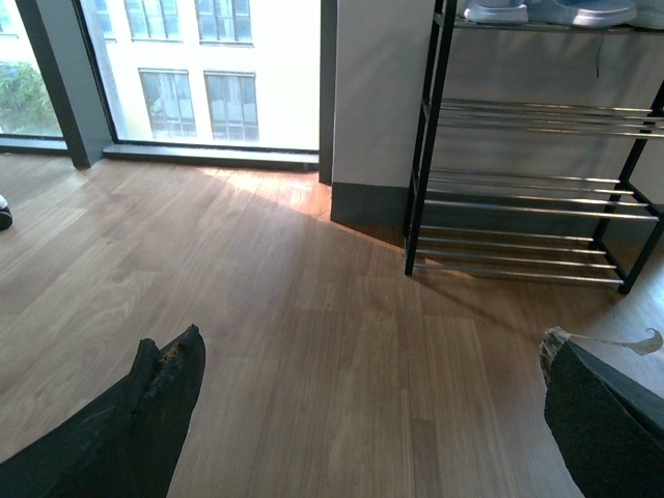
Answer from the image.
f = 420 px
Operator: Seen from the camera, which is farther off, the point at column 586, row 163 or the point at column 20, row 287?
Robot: The point at column 586, row 163.
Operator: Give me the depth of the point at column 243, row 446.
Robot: Around 62 centimeters.
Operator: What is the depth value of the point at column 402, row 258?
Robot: Around 103 centimeters.
